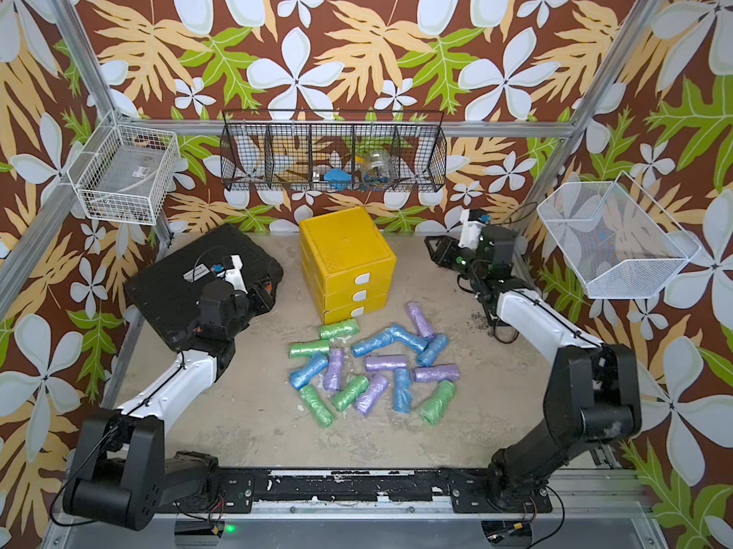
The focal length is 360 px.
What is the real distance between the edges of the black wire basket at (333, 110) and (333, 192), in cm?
20.9
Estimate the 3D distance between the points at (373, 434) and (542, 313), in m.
0.464
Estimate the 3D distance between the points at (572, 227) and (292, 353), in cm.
83.4
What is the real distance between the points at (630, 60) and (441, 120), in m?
0.410
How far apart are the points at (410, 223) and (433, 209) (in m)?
0.088
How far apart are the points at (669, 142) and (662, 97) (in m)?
0.097
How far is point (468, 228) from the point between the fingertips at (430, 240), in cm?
11.0
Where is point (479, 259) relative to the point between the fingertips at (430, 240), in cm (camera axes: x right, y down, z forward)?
4.7, 5.3, -17.4
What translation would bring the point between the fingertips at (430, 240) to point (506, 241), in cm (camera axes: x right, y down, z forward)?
7.6, 2.2, -22.3
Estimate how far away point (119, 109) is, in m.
0.927
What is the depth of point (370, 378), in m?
0.884
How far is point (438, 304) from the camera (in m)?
1.061
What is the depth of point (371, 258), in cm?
87.9
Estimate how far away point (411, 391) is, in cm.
87.3
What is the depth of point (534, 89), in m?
0.897
